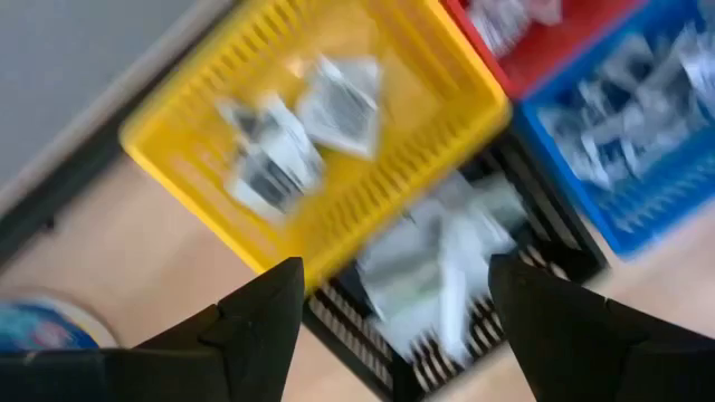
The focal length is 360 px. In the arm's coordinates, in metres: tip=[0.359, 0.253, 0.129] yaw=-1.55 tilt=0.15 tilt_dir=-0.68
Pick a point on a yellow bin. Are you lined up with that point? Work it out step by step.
Yellow bin: pixel (369, 191)
Spot straight below the gripper: (362, 197)
Gap right in the image ≈ 0.005 m
Gap up in the image ≈ 0.002 m
Image right, in the arm's axes = (cos(yaw), sin(yaw)) = (cos(-1.55), sin(-1.55)) = (0.021, -1.000)
Image up, in the arm's axes = (-sin(yaw), cos(yaw)) = (1.000, 0.021)
Move = gap right × image right + gap up × image up = 0.005 × (0.021, -1.000) + 0.002 × (1.000, 0.021) = (0.002, -0.005) m
Target = tip + move = (0.359, 0.253) + (0.002, -0.005) = (0.361, 0.248) m
Length of the move = √(0.002² + (-0.005)²) = 0.005 m
Lined up (within 0.02 m)? 0.005 < 0.02, so yes
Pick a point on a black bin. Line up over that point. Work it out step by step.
Black bin: pixel (448, 268)
Spot straight below the gripper: (362, 197)
Gap right in the image ≈ 0.051 m
Gap up in the image ≈ -0.044 m
Image right, in the arm's axes = (cos(yaw), sin(yaw)) = (cos(-1.55), sin(-1.55)) = (0.021, -1.000)
Image up, in the arm's axes = (-sin(yaw), cos(yaw)) = (1.000, 0.021)
Move = gap right × image right + gap up × image up = 0.051 × (0.021, -1.000) + (-0.044) × (1.000, 0.021) = (-0.043, -0.052) m
Target = tip + move = (0.359, 0.253) + (-0.043, -0.052) = (0.316, 0.201) m
Length of the move = √((-0.043)² + (-0.052)²) = 0.067 m
Lined up to begin with (within 0.02 m)? 0.067 ≥ 0.02, so no
